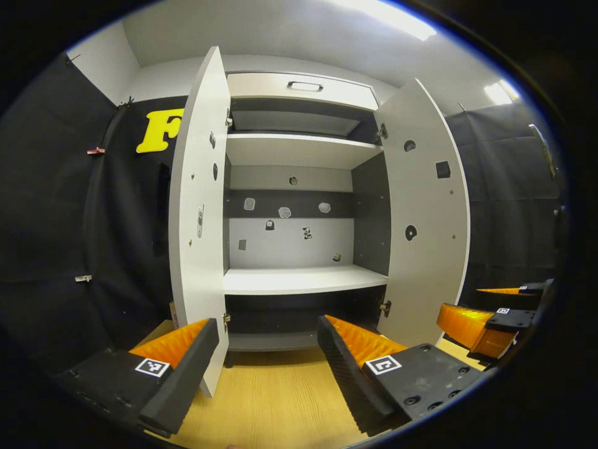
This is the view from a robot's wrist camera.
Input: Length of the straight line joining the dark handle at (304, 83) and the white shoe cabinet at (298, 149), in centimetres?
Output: Approximately 6.8 cm
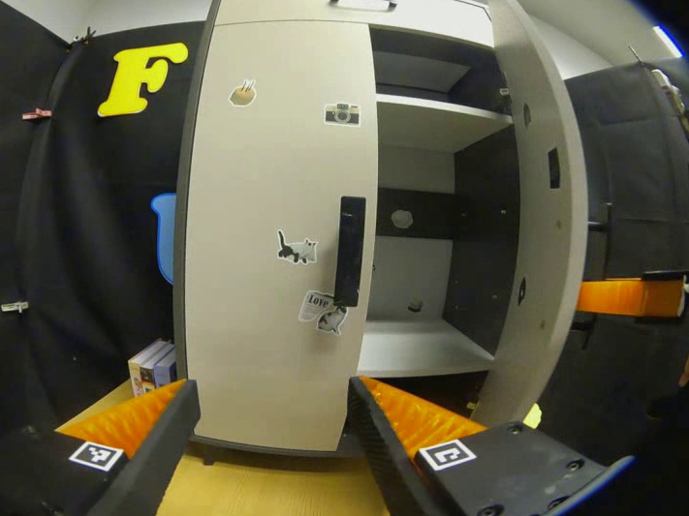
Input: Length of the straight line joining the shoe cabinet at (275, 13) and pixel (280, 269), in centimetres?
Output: Approximately 47.7 cm
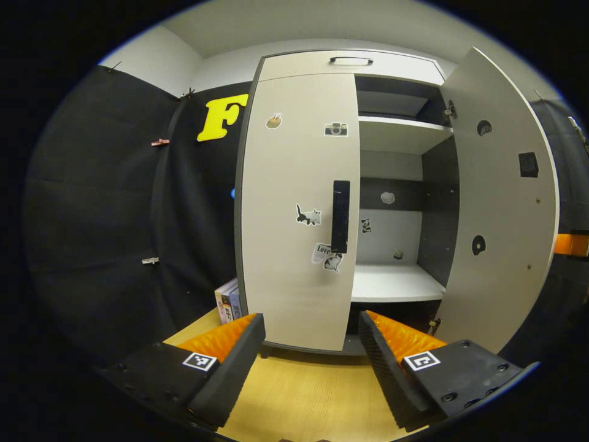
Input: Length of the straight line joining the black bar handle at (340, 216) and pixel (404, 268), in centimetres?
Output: Approximately 41.2 cm
